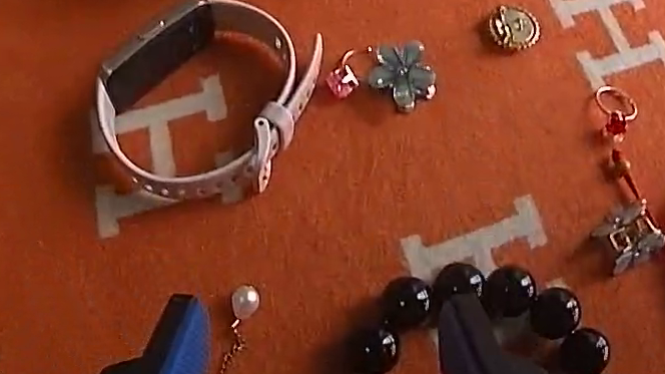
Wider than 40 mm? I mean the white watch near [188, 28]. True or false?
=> True
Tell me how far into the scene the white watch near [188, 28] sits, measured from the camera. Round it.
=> 19 cm
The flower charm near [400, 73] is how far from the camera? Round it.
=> 19 cm
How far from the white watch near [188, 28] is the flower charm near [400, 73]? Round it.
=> 7 cm
